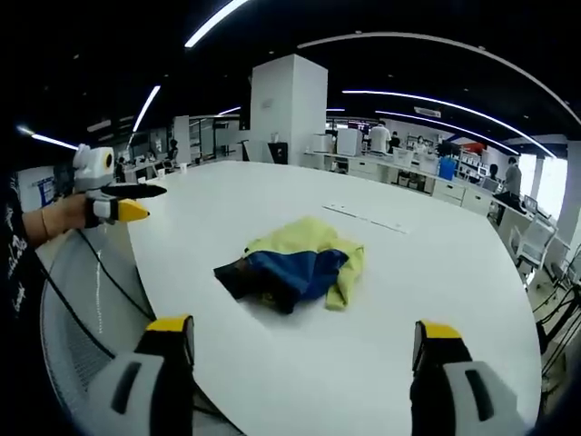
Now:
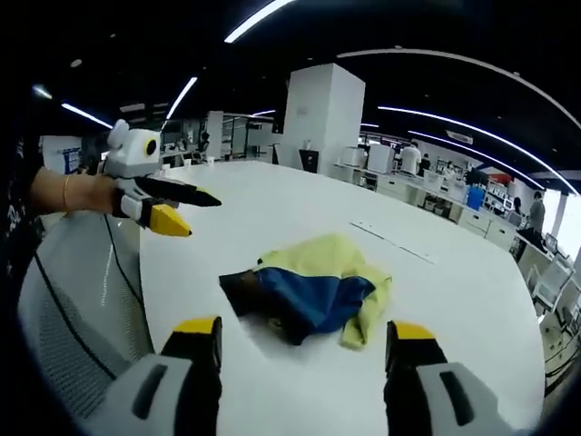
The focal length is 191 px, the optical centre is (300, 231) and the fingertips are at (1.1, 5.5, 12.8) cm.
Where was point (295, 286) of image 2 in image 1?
[280, 263]
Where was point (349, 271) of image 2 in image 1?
[323, 245]
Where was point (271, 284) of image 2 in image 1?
[260, 264]
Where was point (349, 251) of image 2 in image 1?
[322, 229]
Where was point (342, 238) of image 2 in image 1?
[315, 219]
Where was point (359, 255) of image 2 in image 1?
[331, 232]
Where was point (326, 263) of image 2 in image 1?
[303, 242]
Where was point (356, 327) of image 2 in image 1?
[337, 292]
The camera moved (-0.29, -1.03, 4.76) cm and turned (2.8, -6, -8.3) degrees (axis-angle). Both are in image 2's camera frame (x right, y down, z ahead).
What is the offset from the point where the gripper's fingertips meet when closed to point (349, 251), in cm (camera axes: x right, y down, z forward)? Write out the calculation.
In image 1: (322, 229)
Lens distortion: small
Corrected for the turn = (322, 229) rotated by (-2.8, 6, 8.3) degrees = (342, 243)
Disparity in y = 243 - 251 = -8 px, too small to triangulate
Depth ~ 28.1 cm
Right of the camera = (x - centre x) * depth / focal length = (349 - 300) * 28.1 / 191 = 7.2 cm
Down from the camera = (y - centre y) * depth / focal length = (251 - 231) * 28.1 / 191 = 2.9 cm
Offset = (right, down, depth) - fingertips = (7.2, 2.9, 28.1) - (1.1, 5.5, 12.8) = (6.1, -2.6, 15.3) cm
Is that point where the fingertips would close? no
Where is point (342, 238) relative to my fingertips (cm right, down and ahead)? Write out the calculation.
In image 1: (315, 219)
Lens distortion: small
Corrected for the turn = (315, 219) rotated by (-2.8, 6, 8.3) degrees = (336, 232)
Disparity in x = 336 - 342 = -6 px, too small to triangulate
Depth ~ 29.9 cm
Right of the camera ~ 6.7 cm
Down from the camera ~ 1.0 cm
Offset = (right, down, depth) - fingertips = (6.7, 1.0, 29.9) - (1.1, 5.5, 12.8) = (5.6, -4.5, 17.1) cm
Is that point where the fingertips would close? no
